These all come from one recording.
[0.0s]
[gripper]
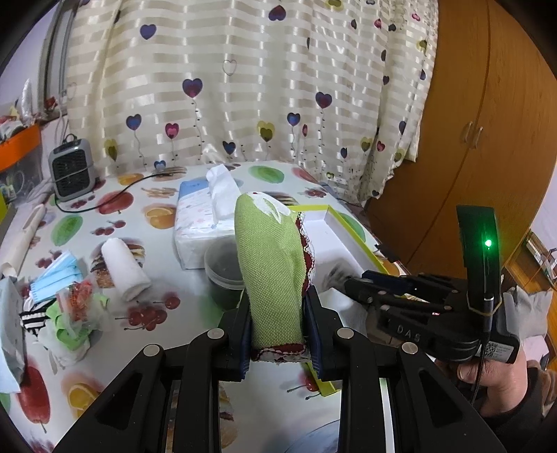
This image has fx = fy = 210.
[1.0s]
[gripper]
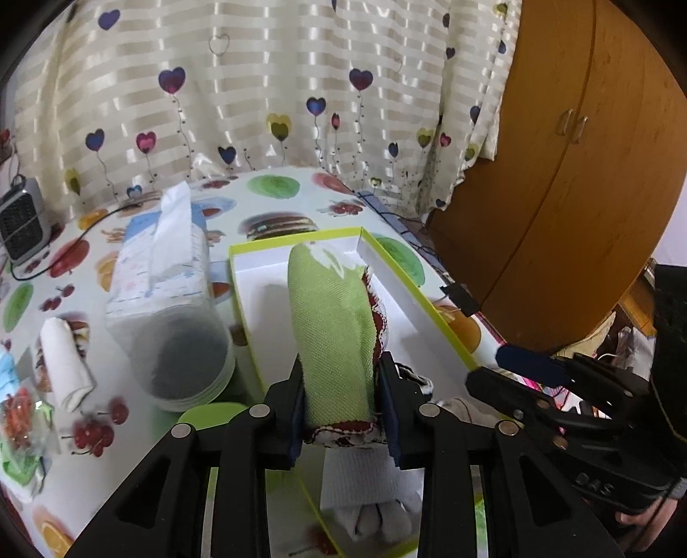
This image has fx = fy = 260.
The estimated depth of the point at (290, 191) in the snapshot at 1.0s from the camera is 0.40 meters.
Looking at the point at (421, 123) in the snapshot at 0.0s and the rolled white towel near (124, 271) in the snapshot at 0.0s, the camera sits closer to the rolled white towel near (124, 271) in the snapshot at 0.0s.
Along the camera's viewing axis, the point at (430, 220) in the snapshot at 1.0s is 1.02 meters out.
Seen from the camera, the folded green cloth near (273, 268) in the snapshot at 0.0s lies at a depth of 0.10 meters.
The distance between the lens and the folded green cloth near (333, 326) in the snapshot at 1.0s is 0.10 meters.
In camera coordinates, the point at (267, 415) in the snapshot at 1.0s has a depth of 0.07 meters.
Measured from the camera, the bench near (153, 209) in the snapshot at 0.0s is 0.35 meters away.
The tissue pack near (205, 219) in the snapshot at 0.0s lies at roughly 0.24 meters from the camera.
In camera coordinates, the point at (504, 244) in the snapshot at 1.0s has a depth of 0.79 meters.
